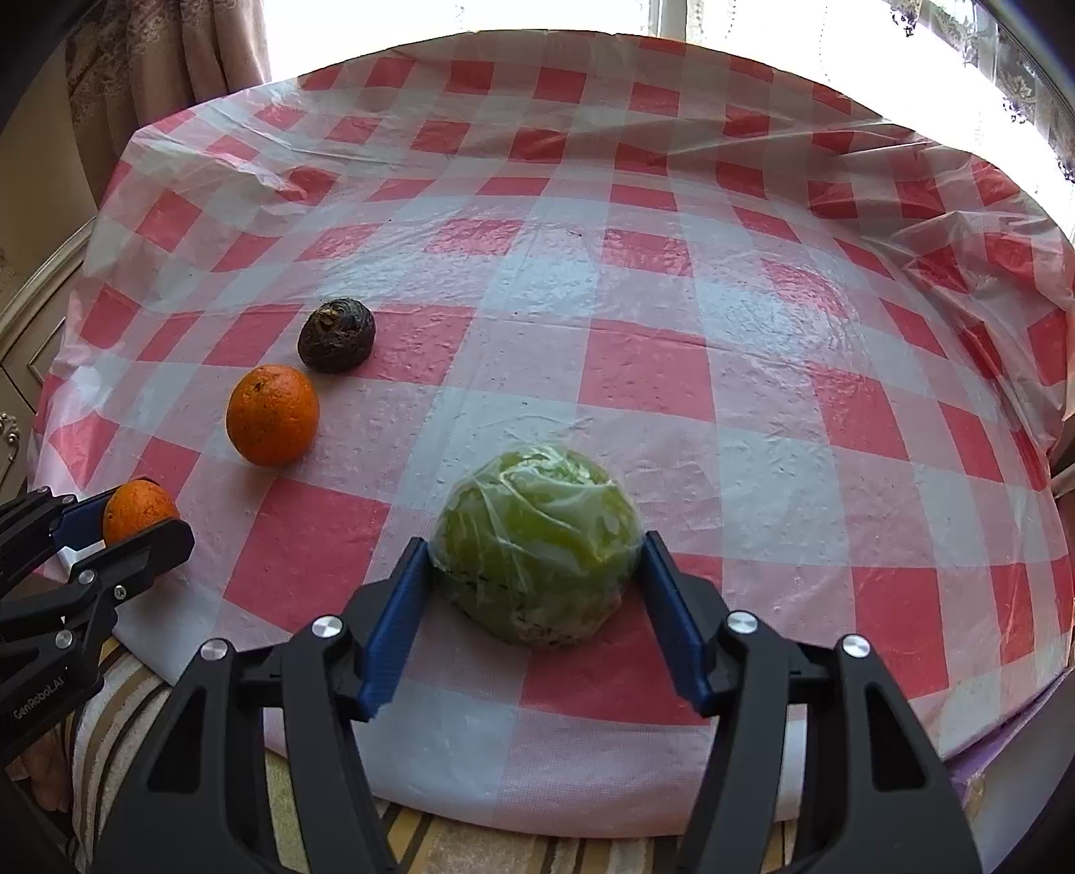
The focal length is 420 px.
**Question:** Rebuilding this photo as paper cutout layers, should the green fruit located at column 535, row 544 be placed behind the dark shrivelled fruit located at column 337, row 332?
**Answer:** no

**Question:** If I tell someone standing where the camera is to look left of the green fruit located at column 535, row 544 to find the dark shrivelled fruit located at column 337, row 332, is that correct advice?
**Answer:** yes

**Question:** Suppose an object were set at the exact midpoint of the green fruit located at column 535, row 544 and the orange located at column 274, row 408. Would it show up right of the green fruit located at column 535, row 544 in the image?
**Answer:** no

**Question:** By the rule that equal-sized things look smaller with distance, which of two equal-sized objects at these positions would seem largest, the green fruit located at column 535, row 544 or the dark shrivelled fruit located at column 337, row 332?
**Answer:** the green fruit

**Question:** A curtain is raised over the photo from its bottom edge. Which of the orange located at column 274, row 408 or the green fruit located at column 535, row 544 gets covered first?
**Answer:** the green fruit

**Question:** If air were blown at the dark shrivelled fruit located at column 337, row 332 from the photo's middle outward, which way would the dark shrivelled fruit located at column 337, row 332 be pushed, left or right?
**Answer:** left

